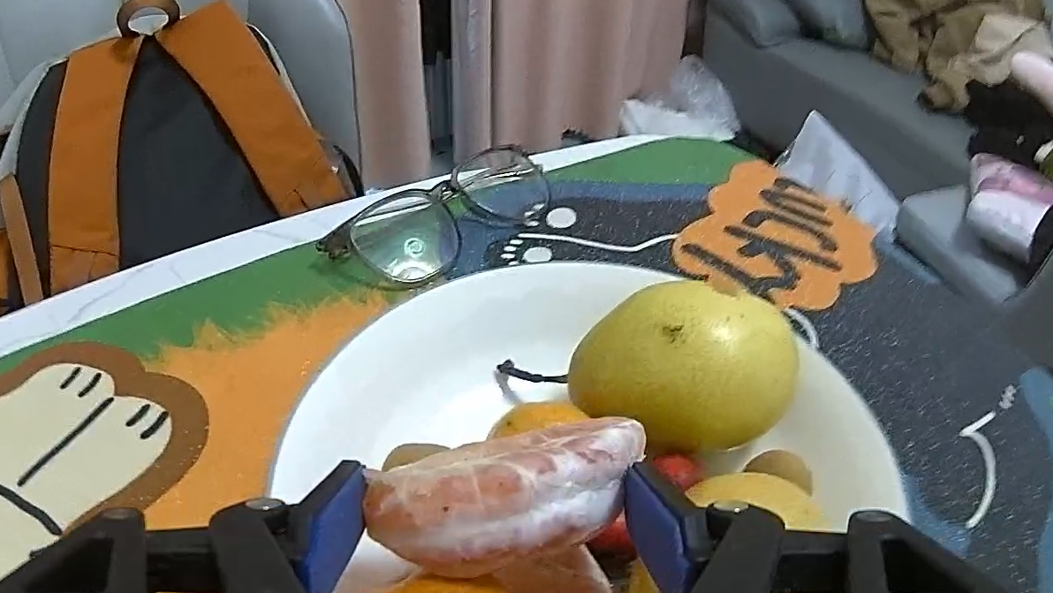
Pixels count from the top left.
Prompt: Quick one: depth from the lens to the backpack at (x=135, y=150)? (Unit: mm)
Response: 483mm

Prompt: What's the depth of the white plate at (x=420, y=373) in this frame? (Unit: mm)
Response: 234mm

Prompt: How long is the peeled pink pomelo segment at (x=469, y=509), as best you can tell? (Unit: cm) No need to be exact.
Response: 6cm

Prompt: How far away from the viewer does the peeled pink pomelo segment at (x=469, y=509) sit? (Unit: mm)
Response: 134mm

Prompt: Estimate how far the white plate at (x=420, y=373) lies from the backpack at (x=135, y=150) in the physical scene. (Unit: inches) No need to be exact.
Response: 16in

